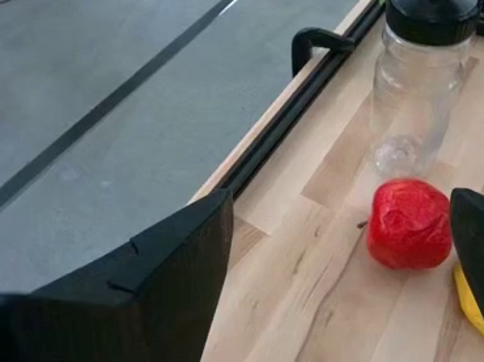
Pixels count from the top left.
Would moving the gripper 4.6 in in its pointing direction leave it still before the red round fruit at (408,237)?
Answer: Yes.
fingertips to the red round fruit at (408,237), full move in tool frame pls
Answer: Right by 71 mm / down by 139 mm / forward by 192 mm.
